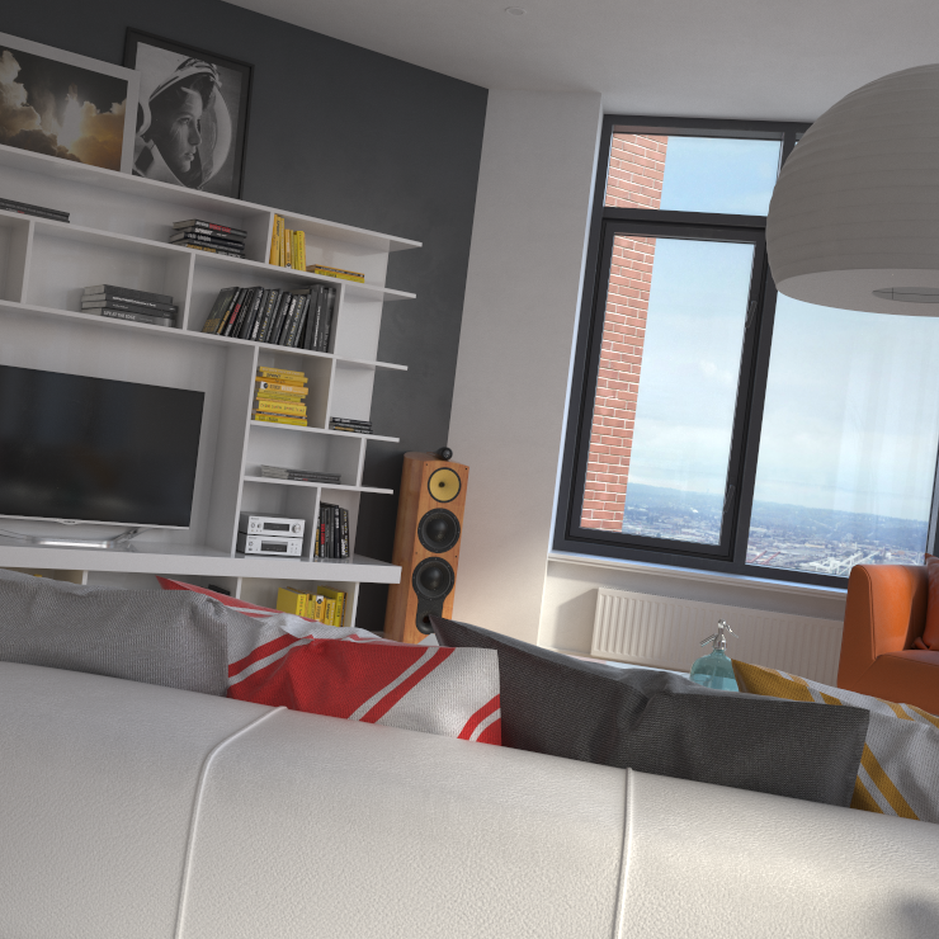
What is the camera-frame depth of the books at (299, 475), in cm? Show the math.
Edge pixels: (259, 470), (340, 479)
Physical size across the line of sight ≈ 38.8 cm
Size in the image = sqrt((340 - 259)^2 + (479 - 470)^2) = 81 px
Focal length ≈ 1130 px
Depth = focal length * physical size / size in the image = 1130 * 38.8 / 81 = 541.3 cm
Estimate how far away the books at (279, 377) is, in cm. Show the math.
Edge pixels: (257, 373), (308, 378)
Physical size across the line of sight ≈ 24.0 cm
Size in the image = sqrt((308 - 257)^2 + (378 - 373)^2) = 51 px
Depth = focal length * physical size / size in the image = 1130 * 24.0 / 51 = 531.8 cm
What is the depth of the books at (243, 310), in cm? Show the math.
Edge pixels: (252, 288), (234, 337)
Physical size across the line of sight ≈ 23.7 cm
Size in the image = sqrt((252 - 234)^2 + (337 - 288)^2) = 52 px
Depth = focal length * physical size / size in the image = 1130 * 23.7 / 52 = 515.0 cm
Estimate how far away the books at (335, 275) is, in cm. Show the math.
Edge pixels: (307, 267), (364, 279)
Physical size across the line of sight ≈ 27.4 cm
Size in the image = sqrt((364 - 307)^2 + (279 - 267)^2) = 58 px
Depth = focal length * physical size / size in the image = 1130 * 27.4 / 58 = 533.8 cm
